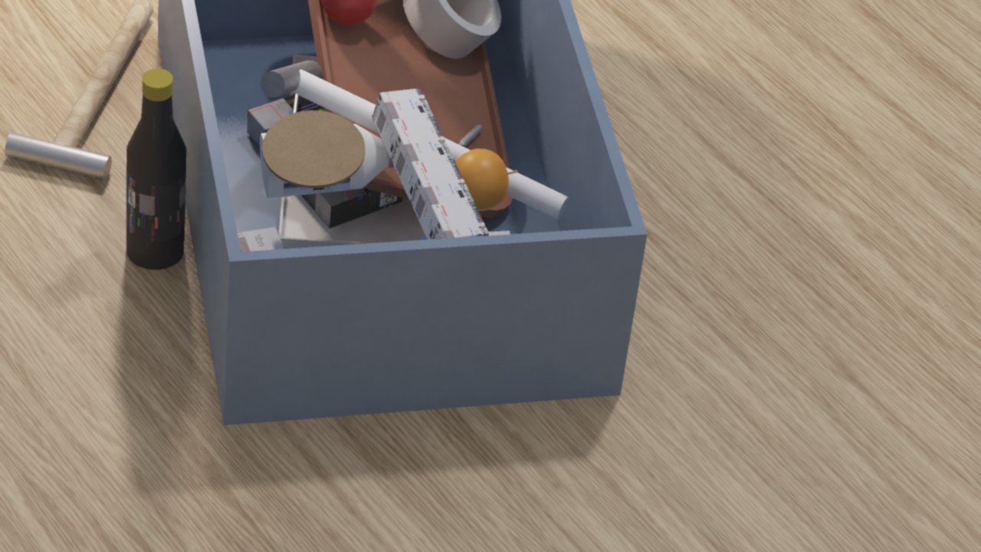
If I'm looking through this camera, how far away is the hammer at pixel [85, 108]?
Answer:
~321 cm
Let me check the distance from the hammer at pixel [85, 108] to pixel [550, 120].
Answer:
~50 cm
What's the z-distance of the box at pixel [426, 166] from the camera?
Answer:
~297 cm
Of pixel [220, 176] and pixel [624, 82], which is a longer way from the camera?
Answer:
pixel [624, 82]
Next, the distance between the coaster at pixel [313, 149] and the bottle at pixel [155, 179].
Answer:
~16 cm
